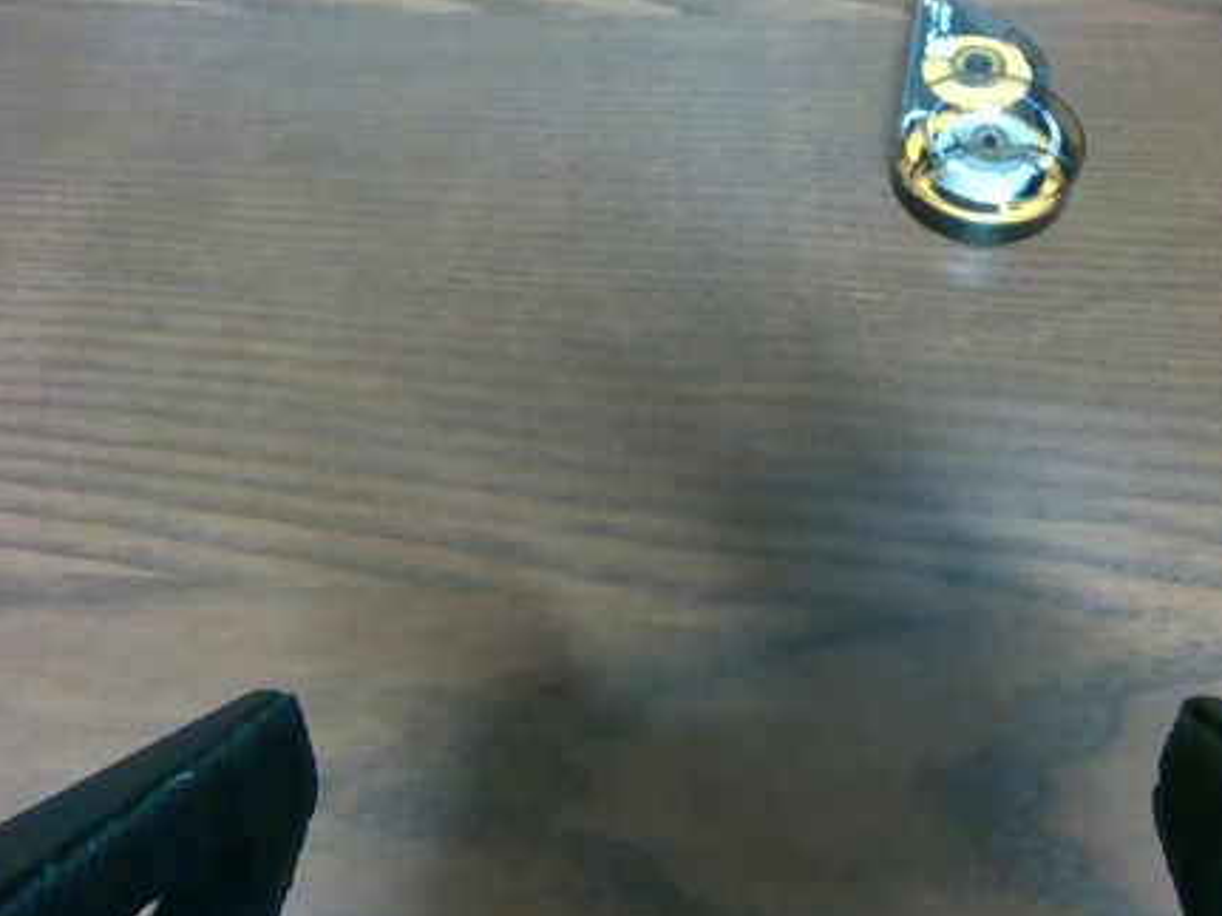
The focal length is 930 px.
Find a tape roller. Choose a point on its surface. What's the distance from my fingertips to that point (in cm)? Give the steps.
Where the fingertips would meet: pixel (720, 744), depth ≈ 9.5 cm
Tape roller: pixel (988, 151), depth ≈ 22.8 cm
Forward = object depth − fingertip depth = 22.8 − 9.5 = 13.3 cm
Right of the fingertips ≈ 6.5 cm
Down from the fingertips ≈ -10.0 cm
Straight-line distance = √(forward² + right² + down²) = √(13.3² + 6.5² + (-10.0)²) = 17.9 cm
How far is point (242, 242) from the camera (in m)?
0.23
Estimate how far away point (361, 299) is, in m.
0.23
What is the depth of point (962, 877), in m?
0.16
